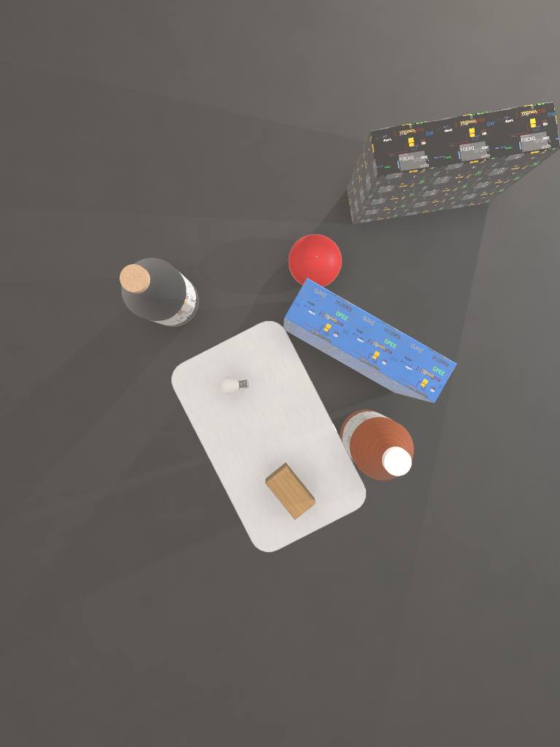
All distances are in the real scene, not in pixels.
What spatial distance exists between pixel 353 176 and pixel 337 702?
2.516ft

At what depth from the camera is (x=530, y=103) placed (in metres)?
1.10

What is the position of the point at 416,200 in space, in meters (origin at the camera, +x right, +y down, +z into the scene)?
(0.183, -0.231, 0.995)

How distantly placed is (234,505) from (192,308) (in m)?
0.29

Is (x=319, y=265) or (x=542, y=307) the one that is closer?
(x=319, y=265)

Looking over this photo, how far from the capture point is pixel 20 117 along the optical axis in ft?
3.60

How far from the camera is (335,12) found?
1095 millimetres

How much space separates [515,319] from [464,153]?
35.8 cm

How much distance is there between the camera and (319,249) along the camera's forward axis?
1031mm

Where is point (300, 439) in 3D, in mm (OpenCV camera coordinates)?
(26, 83, 938)

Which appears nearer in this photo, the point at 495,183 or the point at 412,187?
the point at 412,187

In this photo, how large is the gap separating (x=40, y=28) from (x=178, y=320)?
491 millimetres

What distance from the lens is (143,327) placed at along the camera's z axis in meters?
1.10

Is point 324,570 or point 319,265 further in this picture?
point 324,570

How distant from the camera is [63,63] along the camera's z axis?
1.10m

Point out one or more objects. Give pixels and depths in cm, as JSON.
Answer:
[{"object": "box", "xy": [449, 161], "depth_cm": 81.9}, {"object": "block", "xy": [290, 491], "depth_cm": 90.1}]

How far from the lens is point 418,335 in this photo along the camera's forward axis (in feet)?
3.62

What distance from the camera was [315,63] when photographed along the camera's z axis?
109.6 centimetres
